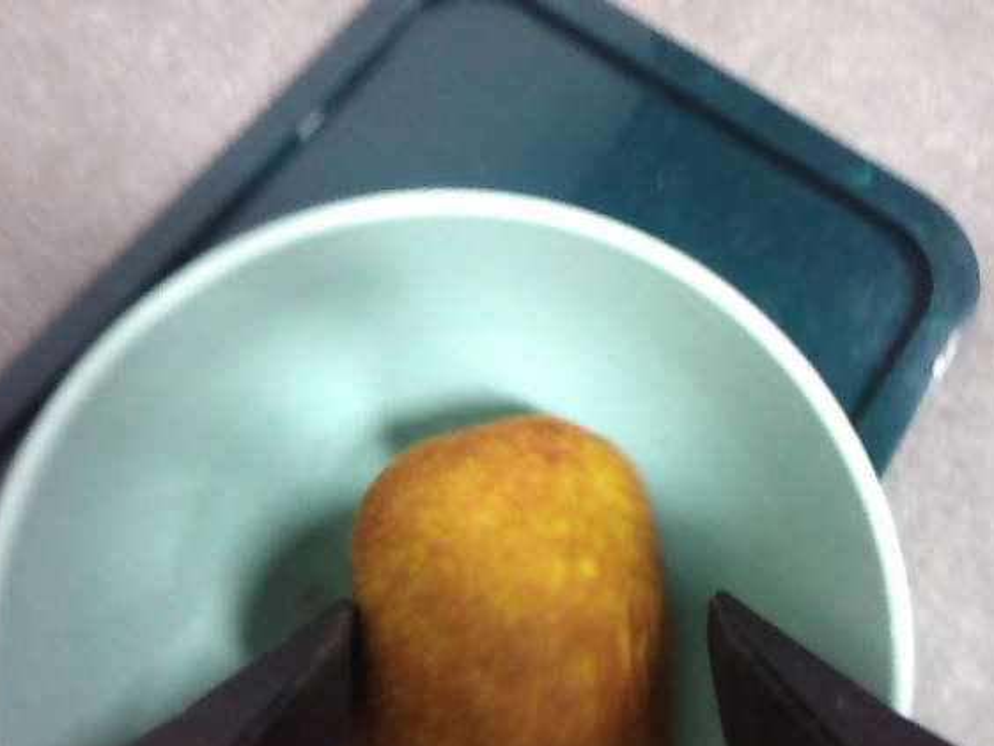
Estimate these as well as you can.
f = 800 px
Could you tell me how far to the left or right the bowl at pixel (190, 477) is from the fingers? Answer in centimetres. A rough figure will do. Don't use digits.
Six centimetres to the left

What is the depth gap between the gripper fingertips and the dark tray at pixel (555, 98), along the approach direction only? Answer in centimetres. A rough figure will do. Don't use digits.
Eleven centimetres

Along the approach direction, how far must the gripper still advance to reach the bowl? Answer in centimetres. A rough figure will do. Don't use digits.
Two centimetres

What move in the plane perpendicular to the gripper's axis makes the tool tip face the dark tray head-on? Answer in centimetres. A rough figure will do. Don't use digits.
Zero centimetres to the right, eight centimetres up

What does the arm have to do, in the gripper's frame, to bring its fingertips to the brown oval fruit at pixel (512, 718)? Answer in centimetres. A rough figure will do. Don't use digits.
Zero centimetres to the left, zero centimetres down, two centimetres back

